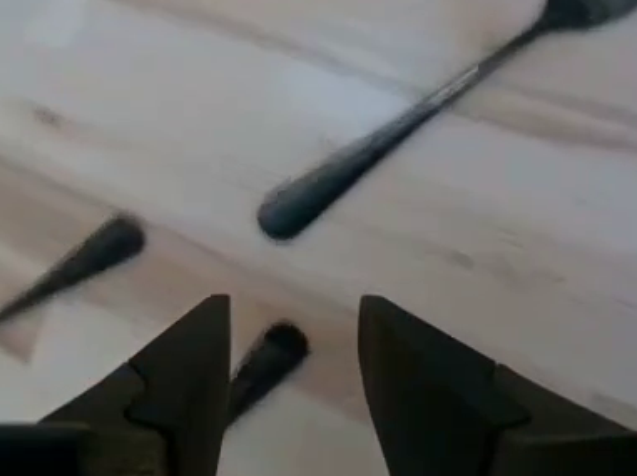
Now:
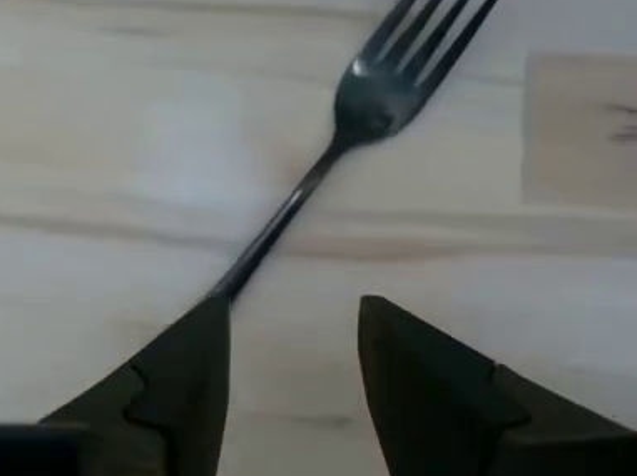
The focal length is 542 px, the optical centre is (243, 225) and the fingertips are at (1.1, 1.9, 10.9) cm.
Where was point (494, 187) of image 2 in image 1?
out of view
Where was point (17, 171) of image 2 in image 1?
out of view
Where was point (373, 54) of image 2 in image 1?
out of view
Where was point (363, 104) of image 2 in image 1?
out of view
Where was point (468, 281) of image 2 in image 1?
[622, 174]
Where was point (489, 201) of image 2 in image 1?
out of view
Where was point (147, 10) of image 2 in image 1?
out of view
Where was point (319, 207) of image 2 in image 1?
[501, 79]
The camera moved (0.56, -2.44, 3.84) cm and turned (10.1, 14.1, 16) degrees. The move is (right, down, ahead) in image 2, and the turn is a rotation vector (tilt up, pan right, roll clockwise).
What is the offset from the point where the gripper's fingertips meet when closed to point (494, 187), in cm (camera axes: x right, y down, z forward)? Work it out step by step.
Match in image 1: out of view, so can't triangulate
Depth ≈ 14.2 cm
Right of the camera = (x − centre x) × depth / focal length = (494 − 243) × 14.2 / 542 = 6.6 cm
Down from the camera = (y − centre y) × depth / focal length = (187 − 225) × 14.2 / 542 = -1.0 cm
Offset = (right, down, depth) − fingertips = (6.6, -1.0, 14.2) − (1.1, 1.9, 10.9) = (5.5, -2.9, 3.3) cm
Between the fingers? no
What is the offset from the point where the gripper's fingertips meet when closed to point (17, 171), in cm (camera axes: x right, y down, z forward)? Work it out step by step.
Match in image 1: out of view, so can't triangulate
Depth ≈ 15.8 cm
Right of the camera = (x − centre x) × depth / focal length = (17 − 243) × 15.8 / 542 = -6.6 cm
Down from the camera = (y − centre y) × depth / focal length = (171 − 225) × 15.8 / 542 = -1.6 cm
Offset = (right, down, depth) − fingertips = (-6.6, -1.6, 15.8) − (1.1, 1.9, 10.9) = (-7.7, -3.5, 4.9) cm
Between the fingers? no
